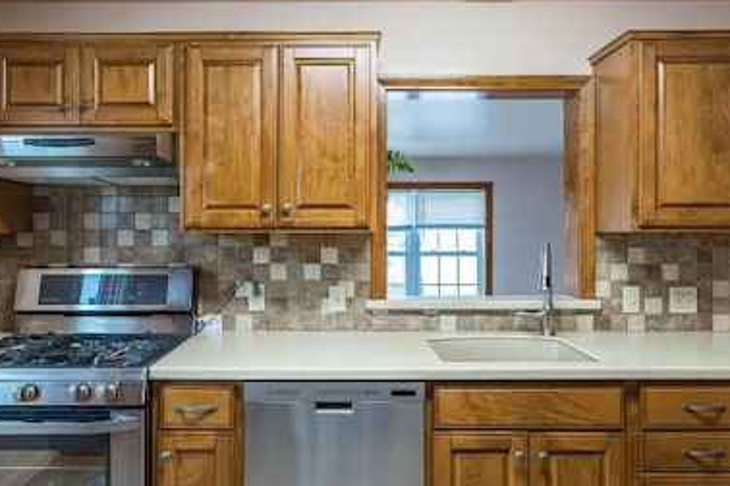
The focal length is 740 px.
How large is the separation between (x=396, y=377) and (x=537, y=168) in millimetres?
5826

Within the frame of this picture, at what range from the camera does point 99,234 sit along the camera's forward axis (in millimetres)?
3104

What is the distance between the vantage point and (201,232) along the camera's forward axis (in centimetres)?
285

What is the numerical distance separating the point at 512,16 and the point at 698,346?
59.4 inches

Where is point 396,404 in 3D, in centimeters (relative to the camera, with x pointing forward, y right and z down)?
(230, 10, 51)

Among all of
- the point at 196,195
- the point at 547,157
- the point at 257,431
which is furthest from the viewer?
the point at 547,157

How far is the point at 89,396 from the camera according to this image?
224 centimetres

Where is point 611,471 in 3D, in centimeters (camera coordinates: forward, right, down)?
(231, 78, 73)

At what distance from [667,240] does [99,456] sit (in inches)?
92.6

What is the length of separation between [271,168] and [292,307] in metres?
0.63

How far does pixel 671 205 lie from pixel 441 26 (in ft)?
3.85

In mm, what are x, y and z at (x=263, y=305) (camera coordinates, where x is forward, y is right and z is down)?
(3080, -424, 265)

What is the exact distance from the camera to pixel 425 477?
90.9 inches

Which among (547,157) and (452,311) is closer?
(452,311)

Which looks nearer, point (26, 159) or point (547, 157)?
point (26, 159)

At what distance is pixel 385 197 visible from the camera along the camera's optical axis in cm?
321

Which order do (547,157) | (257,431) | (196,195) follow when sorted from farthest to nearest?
(547,157) > (196,195) > (257,431)

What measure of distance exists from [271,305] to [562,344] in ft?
3.90

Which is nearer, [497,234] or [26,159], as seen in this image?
[26,159]

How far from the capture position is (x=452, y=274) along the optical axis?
777 centimetres

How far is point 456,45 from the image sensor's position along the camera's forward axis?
10.3ft

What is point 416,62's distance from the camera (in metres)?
3.11

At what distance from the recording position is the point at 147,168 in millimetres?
2734
